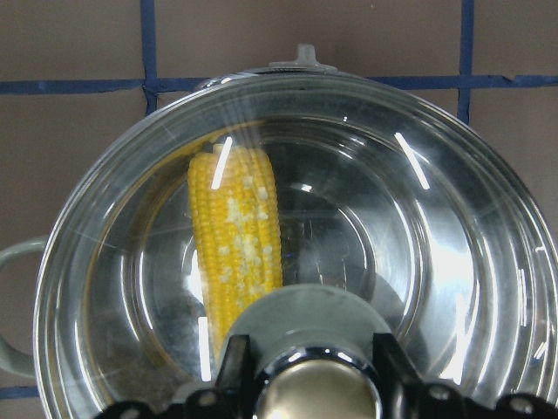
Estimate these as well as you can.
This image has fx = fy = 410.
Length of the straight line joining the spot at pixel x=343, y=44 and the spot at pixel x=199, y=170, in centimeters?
Approximately 15.9 centimeters.
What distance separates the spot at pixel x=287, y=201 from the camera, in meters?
Approximately 0.288 meters.
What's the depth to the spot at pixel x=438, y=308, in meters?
Approximately 0.252 meters.
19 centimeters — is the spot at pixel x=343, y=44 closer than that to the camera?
No.
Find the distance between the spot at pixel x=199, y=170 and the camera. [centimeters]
Approximately 22.7 centimeters.
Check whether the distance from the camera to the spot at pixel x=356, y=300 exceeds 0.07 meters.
Yes.
